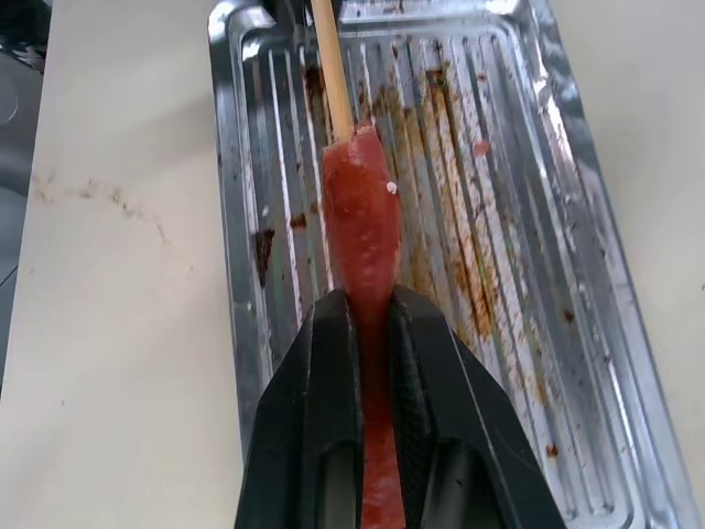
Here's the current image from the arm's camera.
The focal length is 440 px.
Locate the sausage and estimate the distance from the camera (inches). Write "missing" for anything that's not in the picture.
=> [362, 211], 3.5in
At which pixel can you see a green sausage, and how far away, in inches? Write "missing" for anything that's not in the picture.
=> missing
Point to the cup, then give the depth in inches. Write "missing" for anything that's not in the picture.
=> missing
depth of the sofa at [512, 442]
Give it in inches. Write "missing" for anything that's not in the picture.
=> missing
